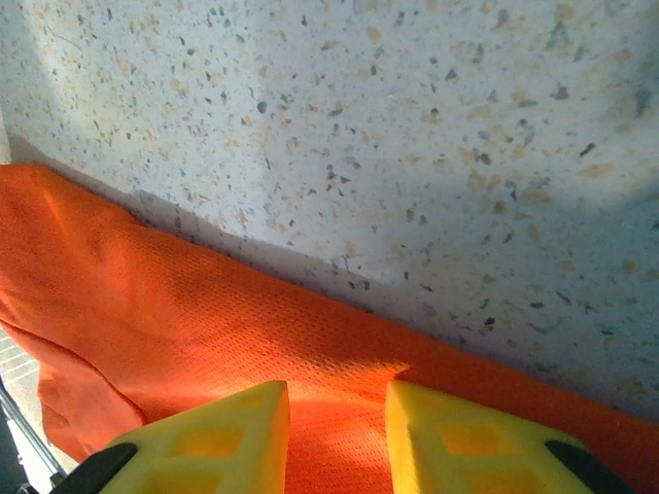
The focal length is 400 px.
Checking alignment with the orange cloth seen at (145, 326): does the arm go left or right?

left

Ignoring left-right and up-down, how far ahead of the fingers along the gripper's axis is the orange cloth, in inches?

~2.4 in

